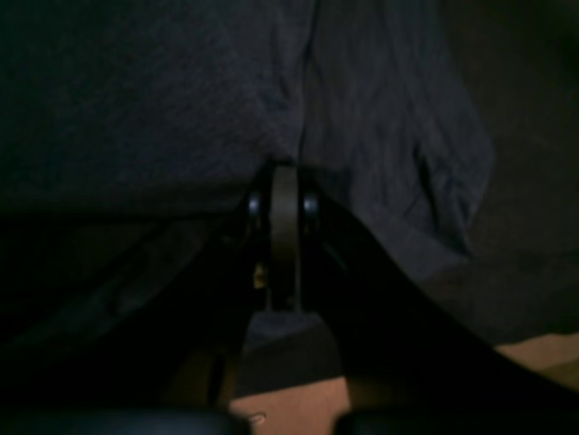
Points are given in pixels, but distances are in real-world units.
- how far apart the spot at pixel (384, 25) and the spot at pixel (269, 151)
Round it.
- Looks like 3 inches.
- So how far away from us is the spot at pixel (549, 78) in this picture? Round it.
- The spot at pixel (549, 78) sits about 6 inches away.
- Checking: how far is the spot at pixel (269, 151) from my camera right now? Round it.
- About 6 inches from the camera.
